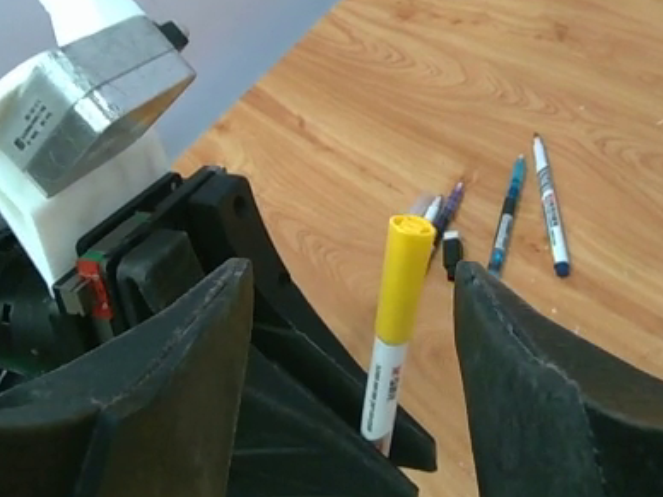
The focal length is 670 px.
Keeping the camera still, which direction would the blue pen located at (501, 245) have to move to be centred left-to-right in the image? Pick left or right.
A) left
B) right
A
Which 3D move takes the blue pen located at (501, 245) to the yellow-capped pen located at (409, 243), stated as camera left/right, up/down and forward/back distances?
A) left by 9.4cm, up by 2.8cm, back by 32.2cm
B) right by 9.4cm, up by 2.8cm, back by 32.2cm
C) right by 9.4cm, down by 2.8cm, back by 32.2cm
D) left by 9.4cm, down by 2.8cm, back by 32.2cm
A
